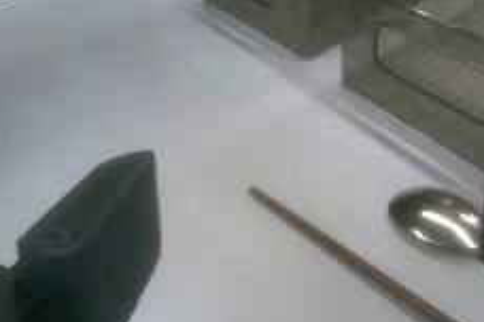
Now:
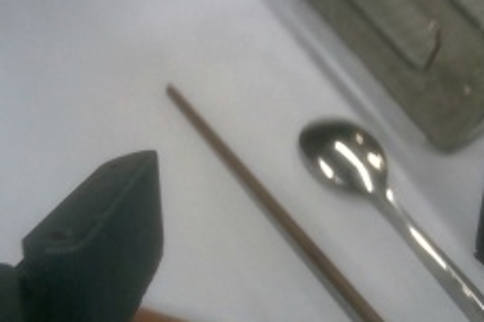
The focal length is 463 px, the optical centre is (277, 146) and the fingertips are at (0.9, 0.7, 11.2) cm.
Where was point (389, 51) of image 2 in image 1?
[453, 115]
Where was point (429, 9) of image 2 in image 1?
out of view
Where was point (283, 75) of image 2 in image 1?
[354, 158]
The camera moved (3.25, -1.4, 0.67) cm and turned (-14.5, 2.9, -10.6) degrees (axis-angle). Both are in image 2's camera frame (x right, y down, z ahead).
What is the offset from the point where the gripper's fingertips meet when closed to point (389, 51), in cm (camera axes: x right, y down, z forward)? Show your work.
Match in image 1: (453, 115)
Lens distortion: small
With the camera's turn undone = (453, 115) rotated by (14.5, -2.9, 10.6) degrees = (447, 27)
Parallax in x = 447 - 389 = 58 px
Pixels from centre = 447 - 277 = 170 px
Depth = (focal length × move right - pixels from centre × move ahead) / parallax = (463 × 3.25 - 170 × 0.67) / 58 = (1504.75 - 113.9) / 58 = 1390.85 / 58 = 24.0 cm
Right of the camera = (x - centre x) × depth / focal length = (389 - 277) × 24.0 / 463 = 5.8 cm
Down from the camera = (y - centre y) × depth / focal length = (51 - 146) × 24.0 / 463 = -4.9 cm
Offset = (right, down, depth) - fingertips = (5.8, -4.9, 24.0) - (0.9, 0.7, 11.2) = (4.9, -5.6, 12.8) cm
If I closed now, would that point be between the fingertips? no
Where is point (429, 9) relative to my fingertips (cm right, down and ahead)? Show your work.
Match in image 1: out of view, so can't triangulate
Estimated depth ≈ 20.2 cm
Right of the camera = (x - centre x) × depth / focal length = (429 - 277) × 20.2 / 463 = 6.6 cm
Down from the camera = (y - centre y) × depth / focal length = (9 - 146) × 20.2 / 463 = -6.0 cm
Offset = (right, down, depth) - fingertips = (6.6, -6.0, 20.2) - (0.9, 0.7, 11.2) = (5.7, -6.7, 9.0) cm
If I closed now, would that point be between the fingertips? no
